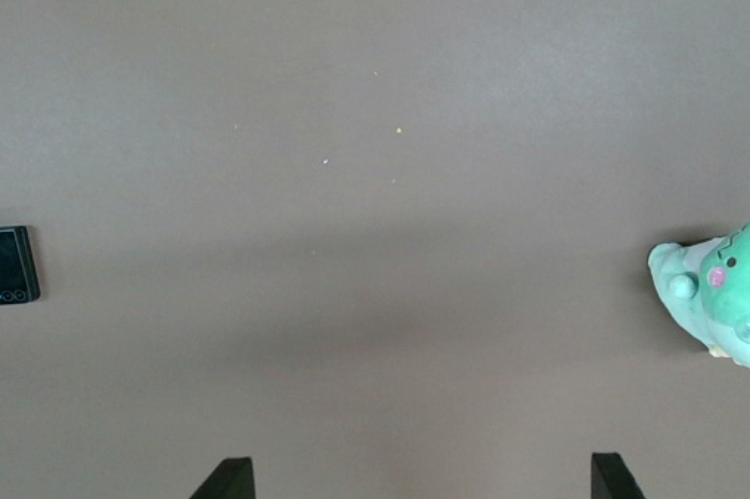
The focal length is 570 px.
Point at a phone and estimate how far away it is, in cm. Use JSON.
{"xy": [9, 266], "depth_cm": 60.7}
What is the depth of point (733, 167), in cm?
58.1
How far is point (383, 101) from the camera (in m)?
0.577
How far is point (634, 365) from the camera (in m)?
0.628
